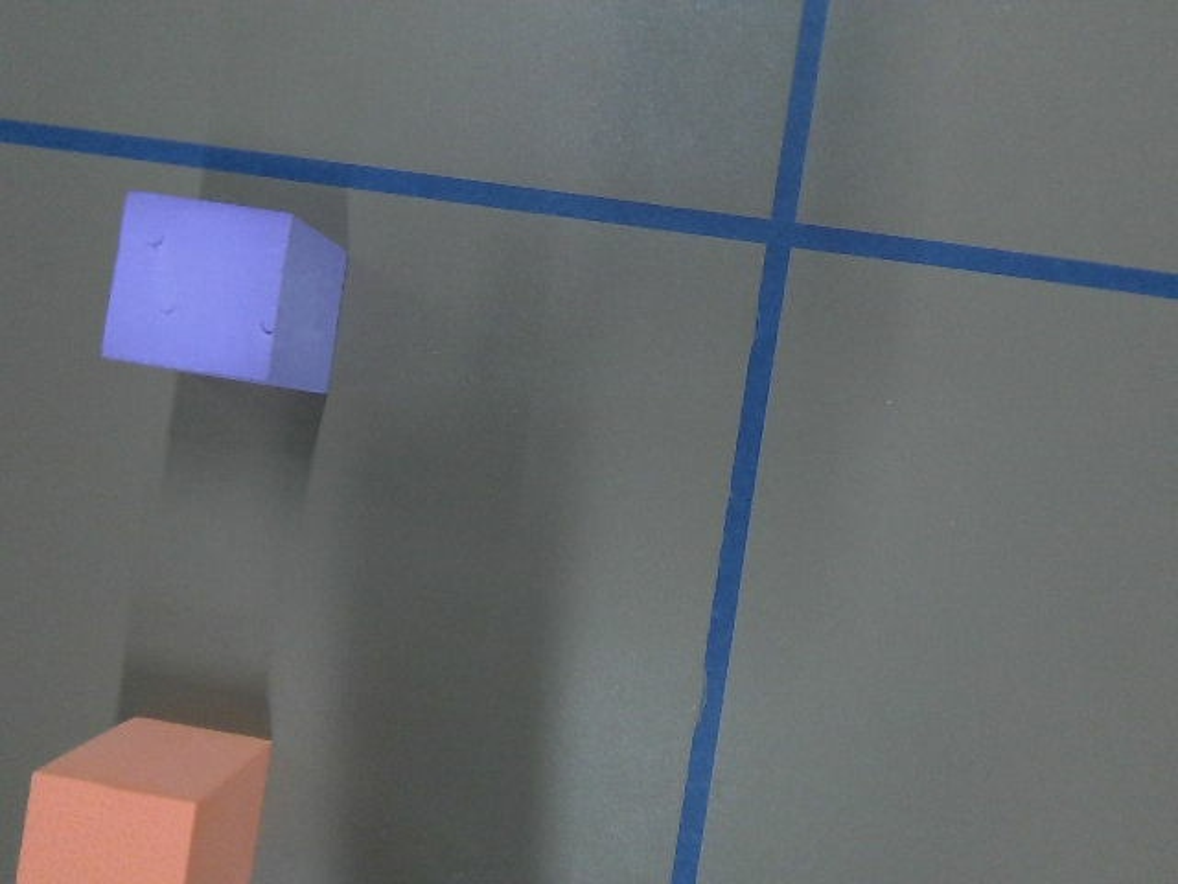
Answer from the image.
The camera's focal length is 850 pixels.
> Can you estimate how wide the blue block actually is?
~0.081 m
> Work out how far the blue block is from the camera's viewpoint.
~0.297 m
